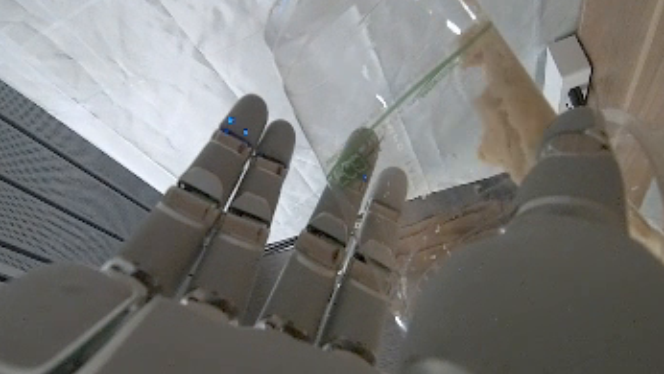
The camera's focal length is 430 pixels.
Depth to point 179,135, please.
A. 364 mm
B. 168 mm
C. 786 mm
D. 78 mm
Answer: C. 786 mm
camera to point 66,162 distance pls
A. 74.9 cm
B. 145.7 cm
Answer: B. 145.7 cm
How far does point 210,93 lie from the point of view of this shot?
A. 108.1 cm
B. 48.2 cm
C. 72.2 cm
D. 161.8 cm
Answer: C. 72.2 cm
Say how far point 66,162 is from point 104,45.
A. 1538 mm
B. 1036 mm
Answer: B. 1036 mm
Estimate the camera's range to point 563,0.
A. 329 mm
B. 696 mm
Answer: B. 696 mm
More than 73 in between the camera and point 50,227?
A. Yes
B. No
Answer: B. No
